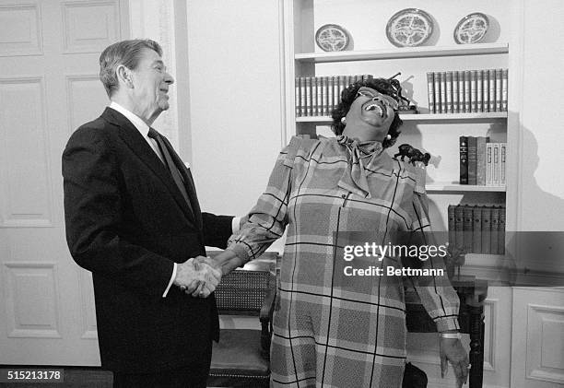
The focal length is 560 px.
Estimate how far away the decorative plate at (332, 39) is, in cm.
316.0
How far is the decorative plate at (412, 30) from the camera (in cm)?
303.3
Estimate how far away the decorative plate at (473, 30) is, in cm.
294.7
